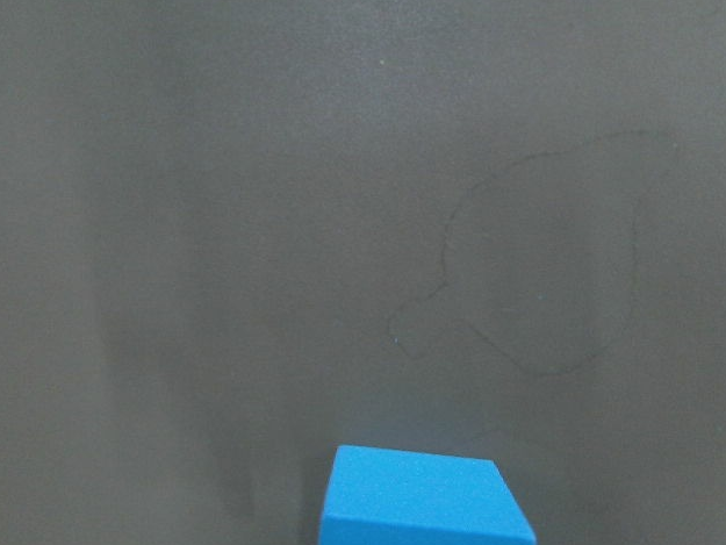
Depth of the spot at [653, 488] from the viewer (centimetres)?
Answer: 17.6 centimetres
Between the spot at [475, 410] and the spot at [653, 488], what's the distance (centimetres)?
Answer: 6.3 centimetres
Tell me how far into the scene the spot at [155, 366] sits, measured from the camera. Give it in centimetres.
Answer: 17.8 centimetres
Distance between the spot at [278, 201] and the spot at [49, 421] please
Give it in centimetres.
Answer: 10.7 centimetres
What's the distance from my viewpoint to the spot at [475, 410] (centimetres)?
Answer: 17.6 centimetres
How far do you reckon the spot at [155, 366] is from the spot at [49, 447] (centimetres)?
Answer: 4.6 centimetres
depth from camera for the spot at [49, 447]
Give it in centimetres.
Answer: 18.0 centimetres
